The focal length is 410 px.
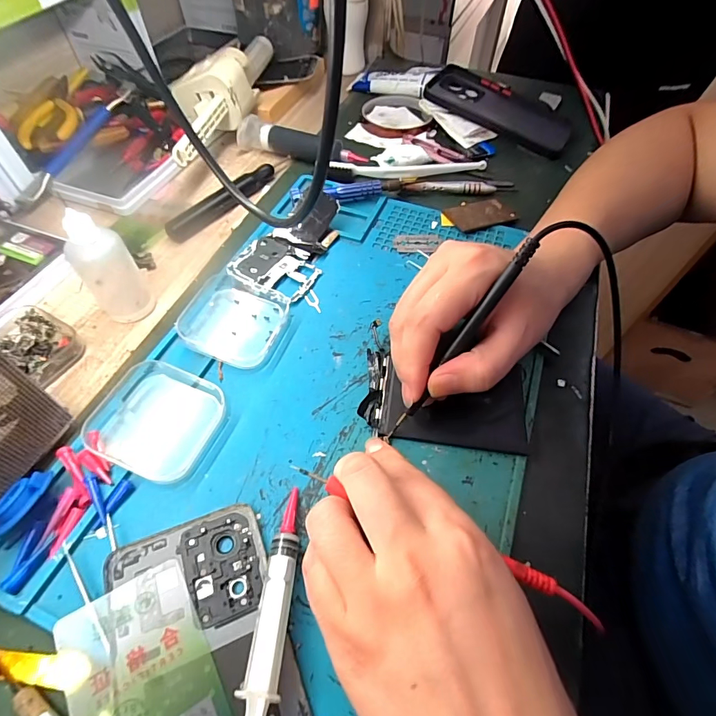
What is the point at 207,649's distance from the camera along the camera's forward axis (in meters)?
0.181

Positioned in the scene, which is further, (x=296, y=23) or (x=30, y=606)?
(x=296, y=23)

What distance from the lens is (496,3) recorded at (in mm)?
1311

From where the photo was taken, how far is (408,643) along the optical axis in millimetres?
144

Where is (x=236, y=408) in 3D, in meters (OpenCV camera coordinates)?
(-0.076, 0.032, 0.256)

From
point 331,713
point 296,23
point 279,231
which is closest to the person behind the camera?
point 331,713

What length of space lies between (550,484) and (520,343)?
8.4 cm

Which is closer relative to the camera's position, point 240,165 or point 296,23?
point 240,165

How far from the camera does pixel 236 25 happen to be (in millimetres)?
567

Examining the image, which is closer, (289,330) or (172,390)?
(172,390)

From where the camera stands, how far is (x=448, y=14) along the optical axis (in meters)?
0.929

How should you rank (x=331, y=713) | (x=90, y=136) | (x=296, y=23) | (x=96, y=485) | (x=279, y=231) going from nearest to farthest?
1. (x=331, y=713)
2. (x=96, y=485)
3. (x=279, y=231)
4. (x=90, y=136)
5. (x=296, y=23)

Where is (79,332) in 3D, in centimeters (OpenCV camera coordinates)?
(-20.2, -1.9, 29.6)

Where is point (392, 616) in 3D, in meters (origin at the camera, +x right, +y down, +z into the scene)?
(0.012, 0.094, 0.149)

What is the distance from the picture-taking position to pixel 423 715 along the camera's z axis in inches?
5.27

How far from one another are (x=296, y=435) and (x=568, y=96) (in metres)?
0.520

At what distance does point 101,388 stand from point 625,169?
0.402m

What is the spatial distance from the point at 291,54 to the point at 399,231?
33.7cm

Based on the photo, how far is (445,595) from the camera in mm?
147

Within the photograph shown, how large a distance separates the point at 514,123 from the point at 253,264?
336 millimetres

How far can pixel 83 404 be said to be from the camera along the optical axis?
0.859ft

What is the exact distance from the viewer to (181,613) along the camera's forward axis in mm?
188

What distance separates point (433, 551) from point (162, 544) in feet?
0.448
